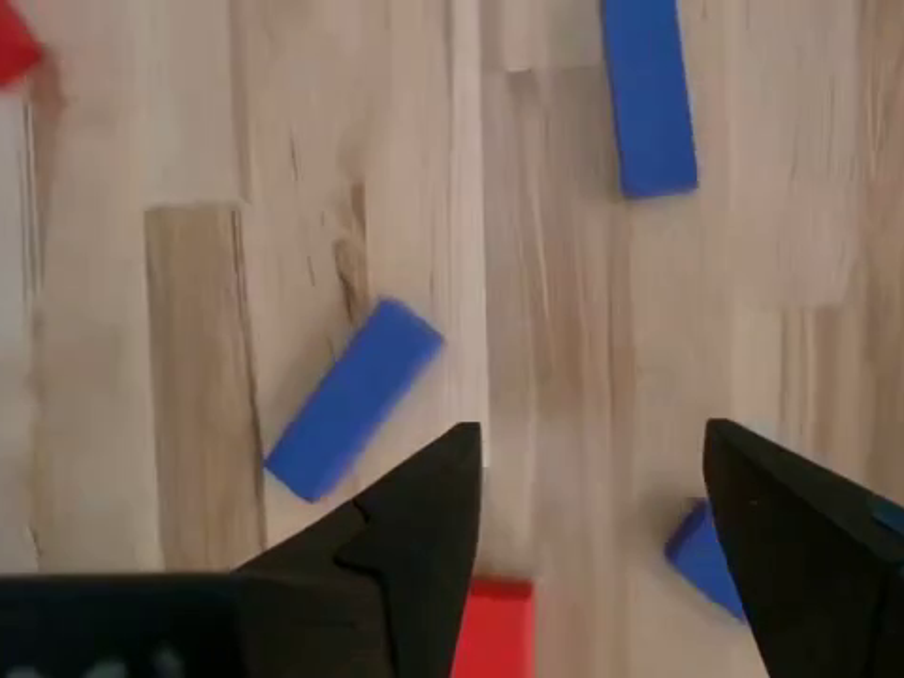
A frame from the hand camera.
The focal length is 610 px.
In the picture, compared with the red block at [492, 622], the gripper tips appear higher.
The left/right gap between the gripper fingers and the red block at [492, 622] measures 2.9 centimeters left.
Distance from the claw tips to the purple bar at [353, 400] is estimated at 13.3 centimeters.
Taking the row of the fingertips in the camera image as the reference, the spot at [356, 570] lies below it.
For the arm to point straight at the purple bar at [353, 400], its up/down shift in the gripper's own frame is 4.0 centimeters down.
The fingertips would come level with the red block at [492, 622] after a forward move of 7.2 centimeters.
